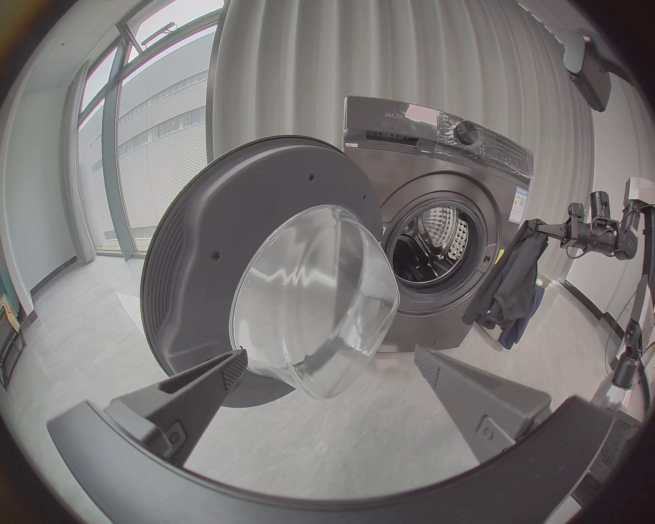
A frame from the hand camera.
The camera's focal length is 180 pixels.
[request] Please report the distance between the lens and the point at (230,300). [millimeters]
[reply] Approximately 160 mm
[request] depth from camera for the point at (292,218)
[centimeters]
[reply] Approximately 19 cm
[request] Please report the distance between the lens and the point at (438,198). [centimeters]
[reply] Approximately 39 cm
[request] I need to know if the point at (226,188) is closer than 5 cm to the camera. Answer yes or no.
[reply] No
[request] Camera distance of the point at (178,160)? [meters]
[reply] Approximately 0.89 m
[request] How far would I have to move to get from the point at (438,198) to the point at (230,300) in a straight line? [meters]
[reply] Approximately 0.49 m
